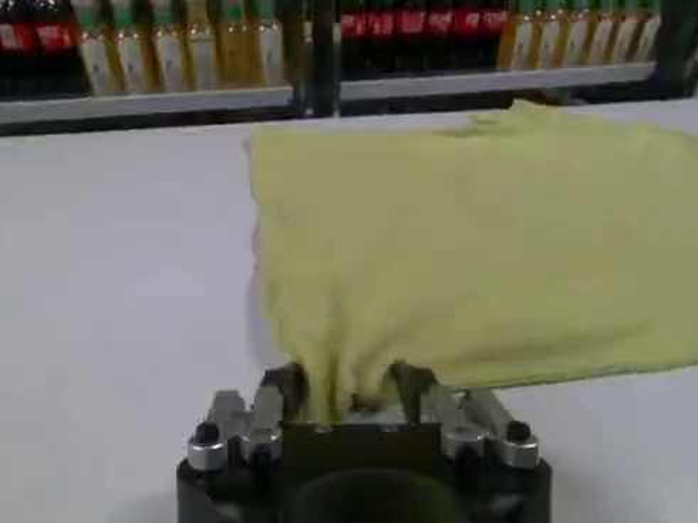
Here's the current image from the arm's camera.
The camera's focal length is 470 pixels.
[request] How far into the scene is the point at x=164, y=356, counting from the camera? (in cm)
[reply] The depth is 22.2 cm.
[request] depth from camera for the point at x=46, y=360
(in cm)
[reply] Depth: 21.3 cm.
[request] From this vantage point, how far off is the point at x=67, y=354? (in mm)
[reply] The camera is 217 mm from the point at x=67, y=354.
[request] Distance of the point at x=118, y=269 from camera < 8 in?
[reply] No
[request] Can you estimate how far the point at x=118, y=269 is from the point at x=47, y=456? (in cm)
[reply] My estimate is 12.7 cm.
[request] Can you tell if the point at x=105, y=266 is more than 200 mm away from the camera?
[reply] Yes
